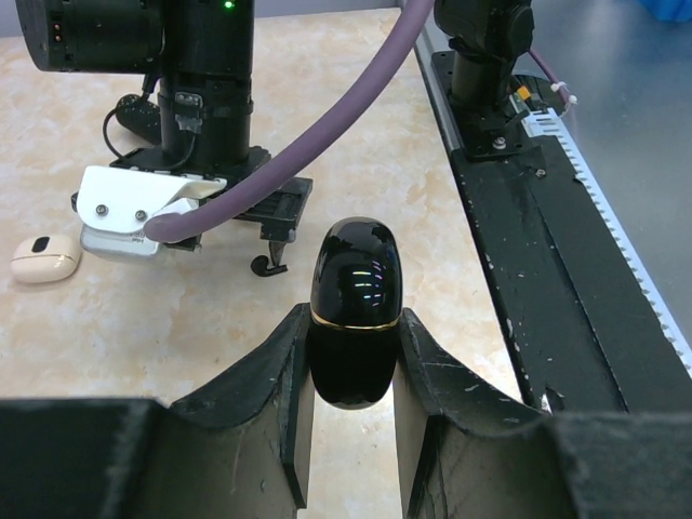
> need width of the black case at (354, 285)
About 2 centimeters.
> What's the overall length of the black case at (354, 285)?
Looks like 5 centimeters.
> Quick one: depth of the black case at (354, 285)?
The black case at (354, 285) sits about 11 centimeters away.
